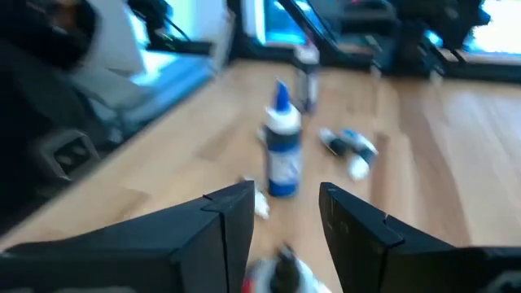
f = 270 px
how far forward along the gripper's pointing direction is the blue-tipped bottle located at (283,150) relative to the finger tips The forward distance from the fingertips along the approach axis to the blue-tipped bottle located at (283,150) is 124 millimeters.
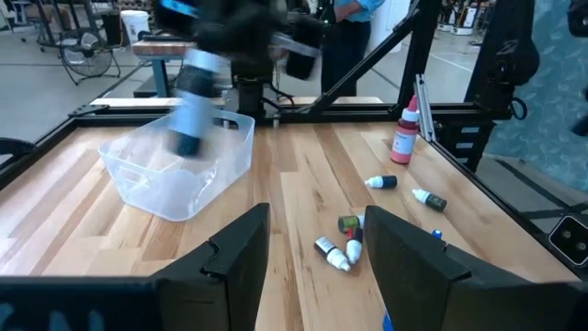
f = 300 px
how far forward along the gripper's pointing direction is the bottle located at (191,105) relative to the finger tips The forward distance from the fingertips along the approach axis to the bottle located at (191,105) is 170 millimeters.
